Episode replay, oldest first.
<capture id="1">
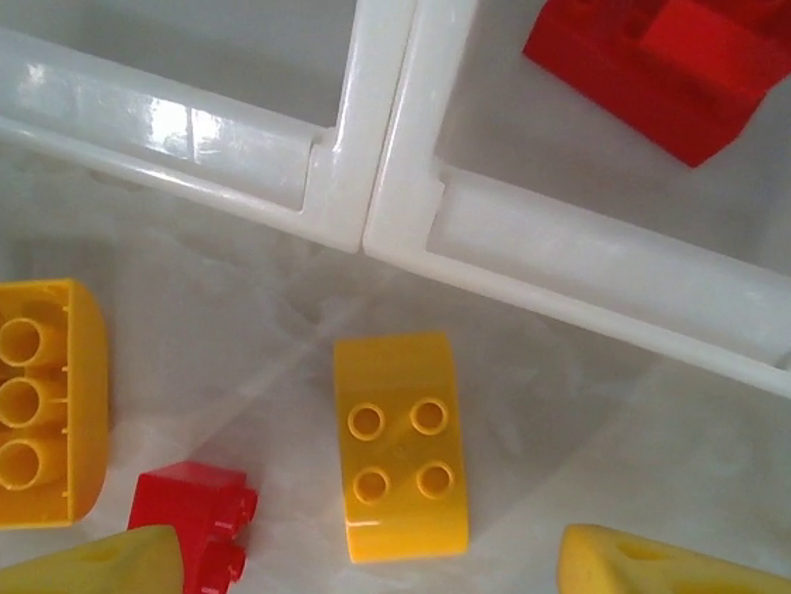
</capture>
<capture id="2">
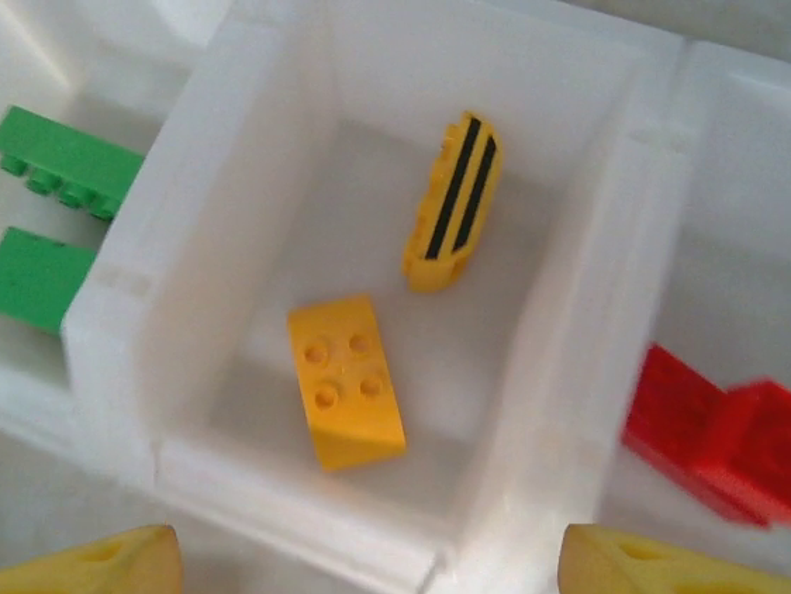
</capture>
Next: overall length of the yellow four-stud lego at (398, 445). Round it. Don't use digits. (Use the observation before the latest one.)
six centimetres
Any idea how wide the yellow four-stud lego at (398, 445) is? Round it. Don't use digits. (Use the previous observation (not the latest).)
three centimetres
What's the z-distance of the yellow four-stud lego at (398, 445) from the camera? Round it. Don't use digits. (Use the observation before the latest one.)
fourteen centimetres
